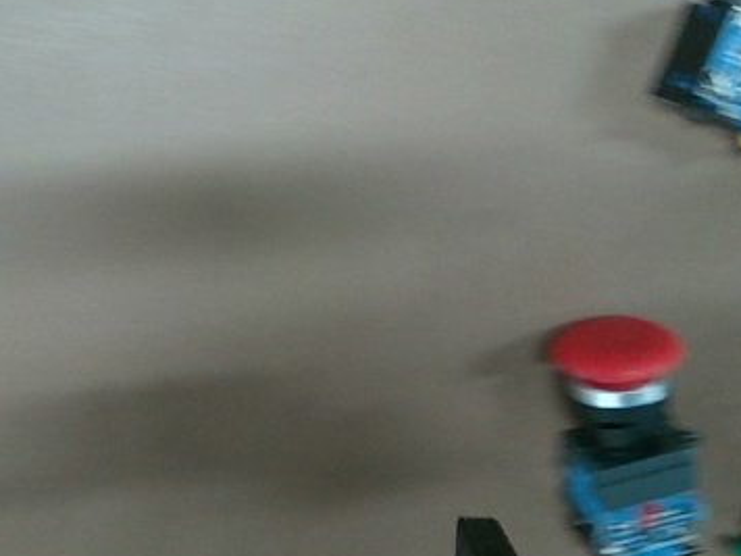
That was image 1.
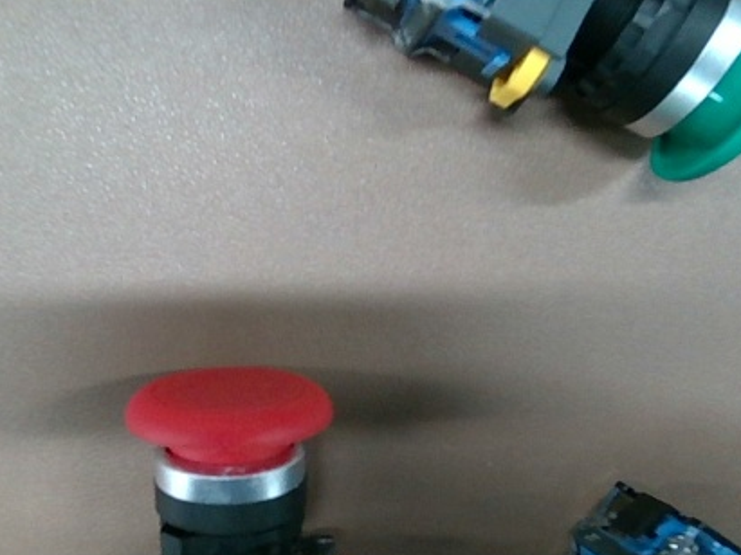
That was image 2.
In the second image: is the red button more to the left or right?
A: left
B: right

A

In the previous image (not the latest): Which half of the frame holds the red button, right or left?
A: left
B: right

B

